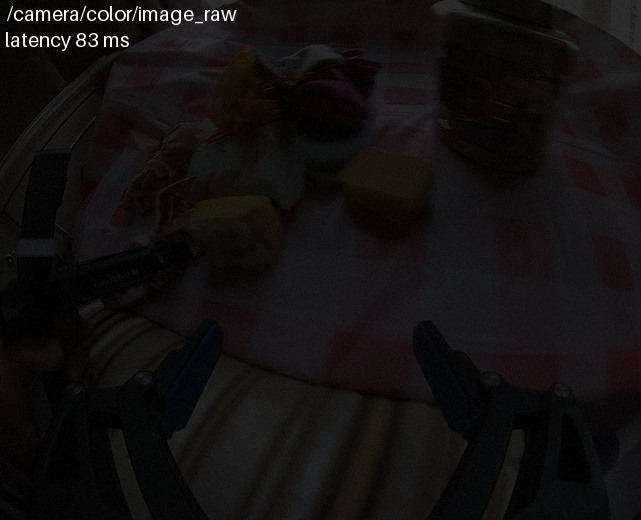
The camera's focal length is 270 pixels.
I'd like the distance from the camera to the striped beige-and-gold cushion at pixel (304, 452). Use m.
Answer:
0.110 metres
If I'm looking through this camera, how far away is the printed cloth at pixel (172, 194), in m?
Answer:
0.213 metres
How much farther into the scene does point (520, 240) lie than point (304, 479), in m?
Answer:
0.068 metres
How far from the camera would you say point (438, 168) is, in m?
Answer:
0.213 metres
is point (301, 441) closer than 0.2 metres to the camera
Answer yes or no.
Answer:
yes
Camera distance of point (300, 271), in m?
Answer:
0.195 metres
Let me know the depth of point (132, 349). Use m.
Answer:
0.169 metres
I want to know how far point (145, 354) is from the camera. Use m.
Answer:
0.166 metres
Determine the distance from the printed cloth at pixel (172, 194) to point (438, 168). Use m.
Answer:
0.237 metres
